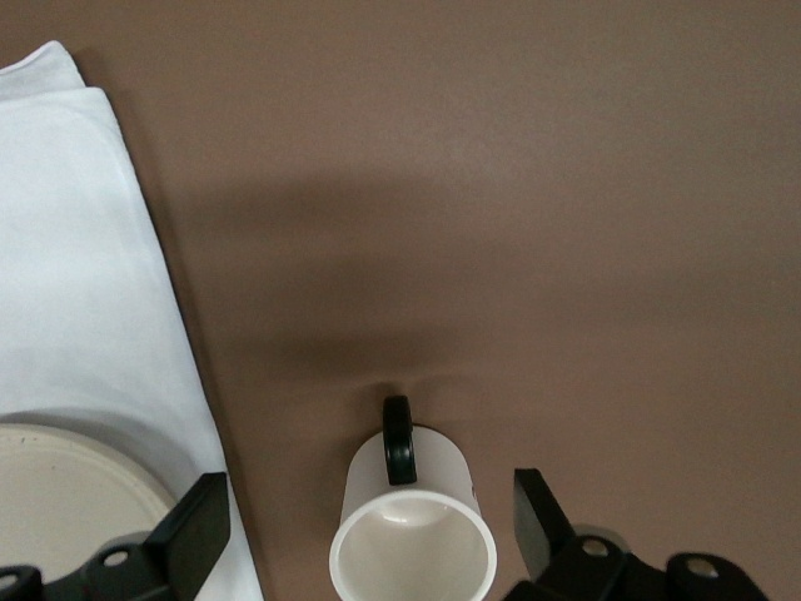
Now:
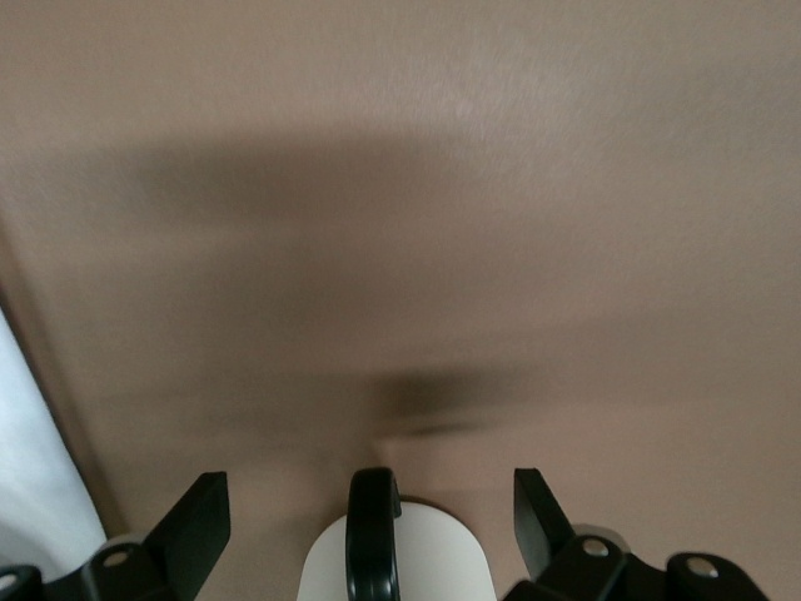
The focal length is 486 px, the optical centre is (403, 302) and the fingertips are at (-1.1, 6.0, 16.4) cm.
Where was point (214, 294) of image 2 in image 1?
[295, 283]
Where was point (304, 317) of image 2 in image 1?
[353, 298]
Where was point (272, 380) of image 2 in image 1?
[330, 339]
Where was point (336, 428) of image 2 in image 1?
[372, 374]
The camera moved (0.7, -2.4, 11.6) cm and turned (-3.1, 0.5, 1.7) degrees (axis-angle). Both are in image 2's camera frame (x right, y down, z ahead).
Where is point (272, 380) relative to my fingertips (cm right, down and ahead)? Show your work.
Match in image 1: (330, 339)
Lens distortion: small
Without the rotation = (330, 339) rotated by (3.1, -0.5, -1.7) degrees = (327, 315)
Disparity in y = 315 - 380 = -65 px
Pixels from centre = 315 - 302 = 13 px
Depth = (focal length * move down - pixels from centre * move ahead) / disparity = (486 * (-2.4) - 13 * 11.6) / (-65) = (-1166.4 - 150.8) / (-65) = -1317.2 / (-65) = 20.3 cm
Right of the camera = (x - centre x) * depth / focal length = (272 - 403) * 20.3 / 486 = -5.5 cm
Down from the camera = (y - centre y) * depth / focal length = (380 - 302) * 20.3 / 486 = 3.3 cm
From the fingertips = (right, down, depth) - fingertips = (-5.5, 3.3, 20.3) - (-1.1, 6.0, 16.4) = (-4.4, -2.7, 3.9) cm
Between the fingers? no
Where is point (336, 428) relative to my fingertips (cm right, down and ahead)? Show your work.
Match in image 1: (372, 374)
Lens distortion: small
Without the rotation = (372, 374) rotated by (3.1, -0.5, -1.7) degrees = (370, 348)
Disparity in y = 348 - 428 = -80 px
Pixels from centre = 348 - 302 = 46 px
Depth = (focal length * move down - pixels from centre * move ahead) / disparity = (486 * (-2.4) - 46 * 11.6) / (-80) = (-1166.4 - 533.6) / (-80) = -1700 / (-80) = 21.2 cm
Right of the camera = (x - centre x) * depth / focal length = (336 - 403) * 21.2 / 486 = -2.9 cm
Down from the camera = (y - centre y) * depth / focal length = (428 - 302) * 21.2 / 486 = 5.5 cm
From the fingertips = (right, down, depth) - fingertips = (-2.9, 5.5, 21.2) - (-1.1, 6.0, 16.4) = (-1.8, -0.5, 4.8) cm
Between the fingers? no
